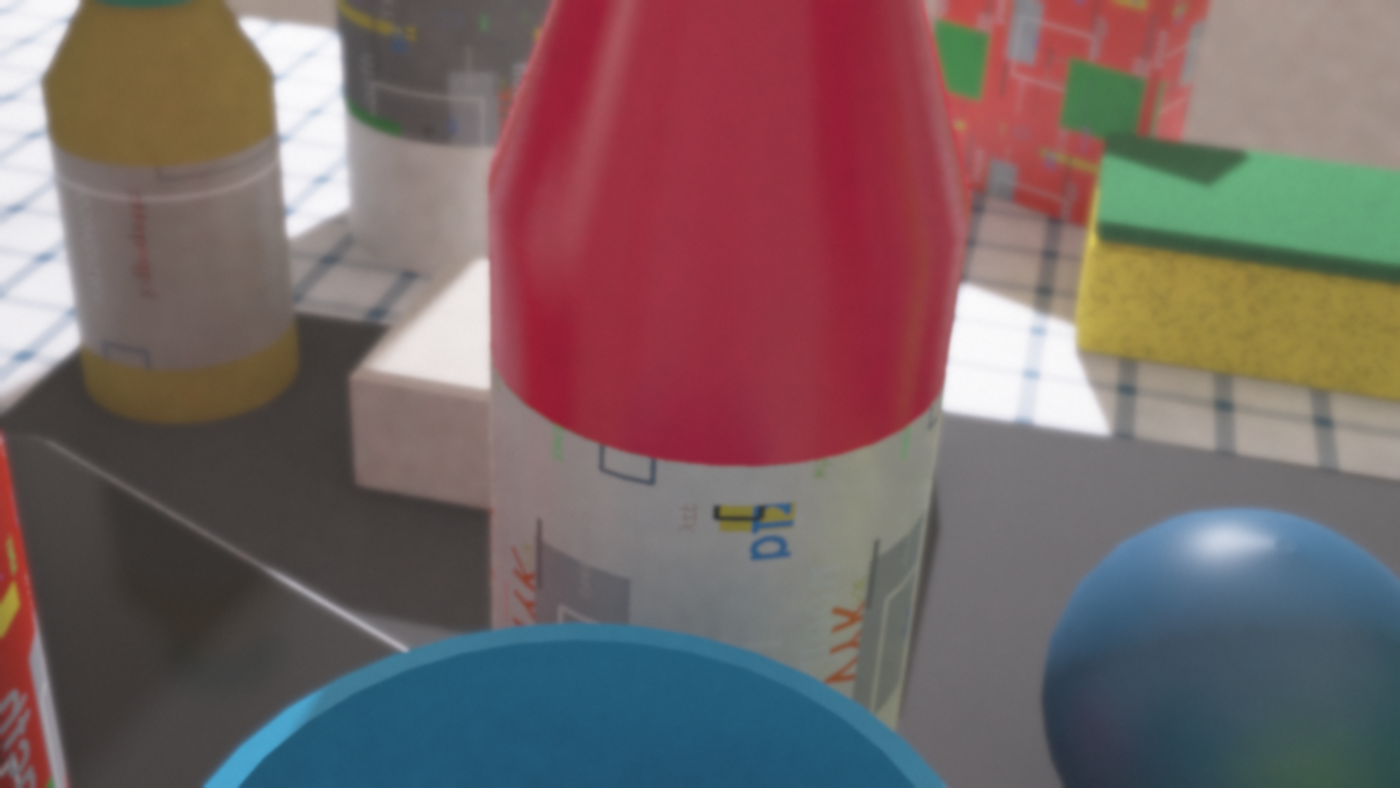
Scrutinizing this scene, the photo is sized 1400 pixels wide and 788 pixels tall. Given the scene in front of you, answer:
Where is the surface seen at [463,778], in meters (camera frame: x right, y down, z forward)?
(-0.027, 0.044, 0.196)

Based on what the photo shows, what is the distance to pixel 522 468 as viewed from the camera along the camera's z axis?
0.215 meters

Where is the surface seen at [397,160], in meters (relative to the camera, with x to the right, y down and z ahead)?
(-0.083, -0.064, 0.470)

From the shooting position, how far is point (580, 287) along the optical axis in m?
0.194

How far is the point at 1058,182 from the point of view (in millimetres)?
532

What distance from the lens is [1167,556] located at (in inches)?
11.04

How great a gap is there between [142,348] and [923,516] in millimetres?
238

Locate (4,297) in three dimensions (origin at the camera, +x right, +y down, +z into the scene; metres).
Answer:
(-0.187, -0.026, 0.461)

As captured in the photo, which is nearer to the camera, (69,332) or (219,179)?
(219,179)

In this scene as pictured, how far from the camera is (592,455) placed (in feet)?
0.669

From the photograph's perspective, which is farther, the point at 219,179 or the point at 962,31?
the point at 962,31

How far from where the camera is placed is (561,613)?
8.64 inches

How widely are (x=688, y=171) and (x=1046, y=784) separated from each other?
0.180 metres

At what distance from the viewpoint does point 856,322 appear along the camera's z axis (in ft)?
0.637

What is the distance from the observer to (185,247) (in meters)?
0.389

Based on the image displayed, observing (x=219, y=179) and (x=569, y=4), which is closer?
(x=569, y=4)

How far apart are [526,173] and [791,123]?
0.033m

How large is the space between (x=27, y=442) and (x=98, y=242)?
1.88 inches

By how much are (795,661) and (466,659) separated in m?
0.049

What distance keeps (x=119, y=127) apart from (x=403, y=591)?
0.118 metres

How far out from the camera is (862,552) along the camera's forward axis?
21.4cm

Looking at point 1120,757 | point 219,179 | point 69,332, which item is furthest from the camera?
point 69,332

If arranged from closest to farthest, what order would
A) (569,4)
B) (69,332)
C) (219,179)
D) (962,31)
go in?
1. (569,4)
2. (219,179)
3. (69,332)
4. (962,31)
